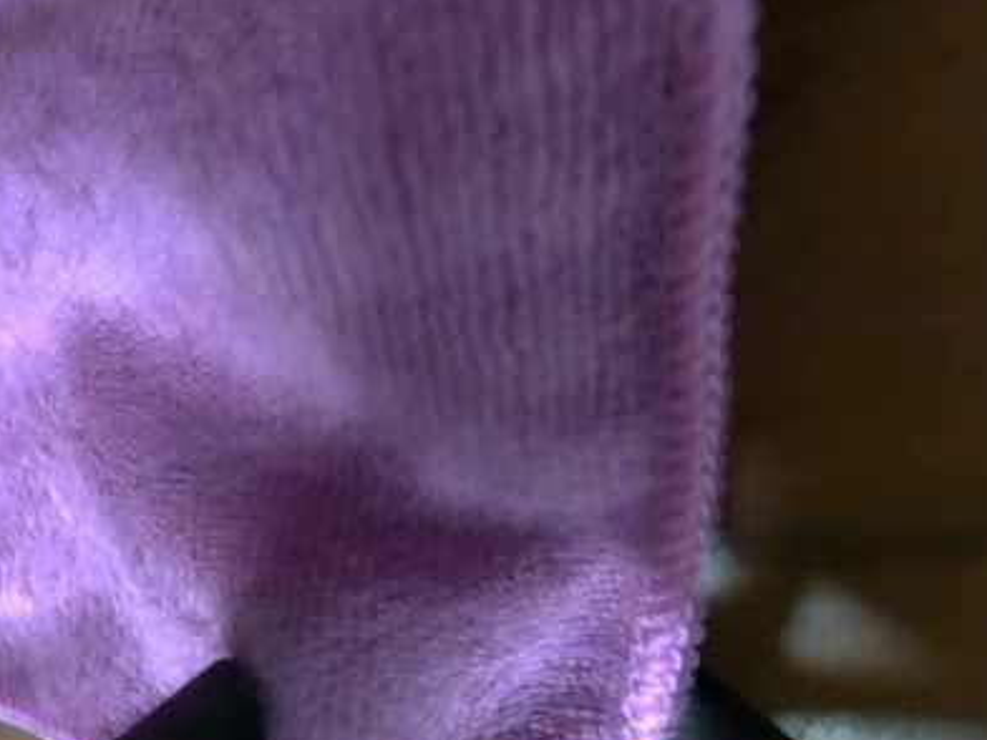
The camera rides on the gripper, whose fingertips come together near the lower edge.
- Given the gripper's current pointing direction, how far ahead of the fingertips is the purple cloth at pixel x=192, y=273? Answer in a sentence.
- The remaining forward travel before the fingers are even with the purple cloth at pixel x=192, y=273 is 14 millimeters.
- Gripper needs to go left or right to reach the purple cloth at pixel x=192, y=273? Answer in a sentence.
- To line up with the purple cloth at pixel x=192, y=273, the gripper must shift left.
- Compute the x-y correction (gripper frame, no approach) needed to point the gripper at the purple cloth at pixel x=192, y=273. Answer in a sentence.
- In the tool frame, pointing the fingers straight at the purple cloth at pixel x=192, y=273 calls for a shift of 28 millimeters left and 49 millimeters up.
